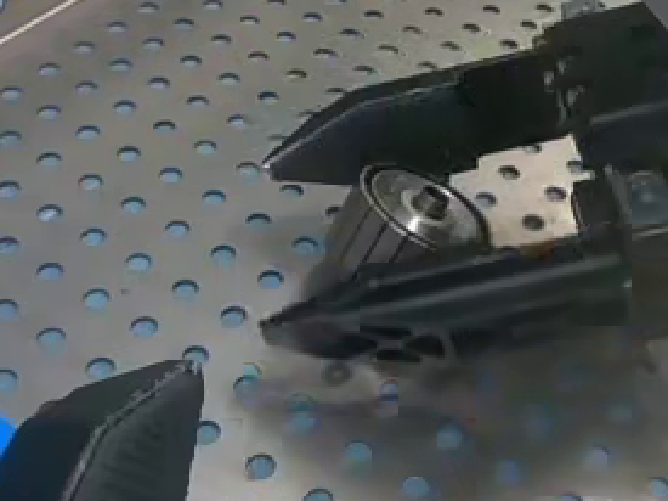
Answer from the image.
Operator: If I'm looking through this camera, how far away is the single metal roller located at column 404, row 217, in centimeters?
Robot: About 20.8 cm from the camera.
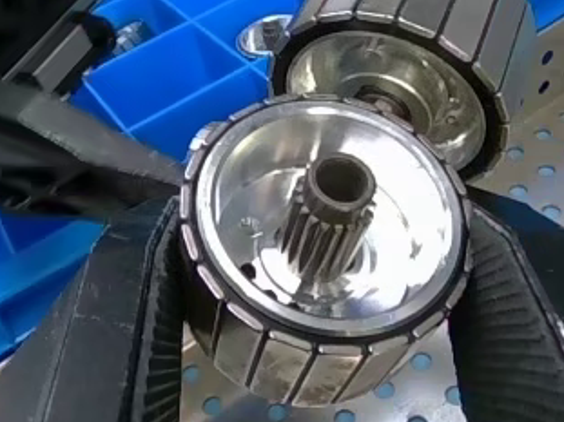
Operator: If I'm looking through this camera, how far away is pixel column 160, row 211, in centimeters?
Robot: About 9.1 cm from the camera.
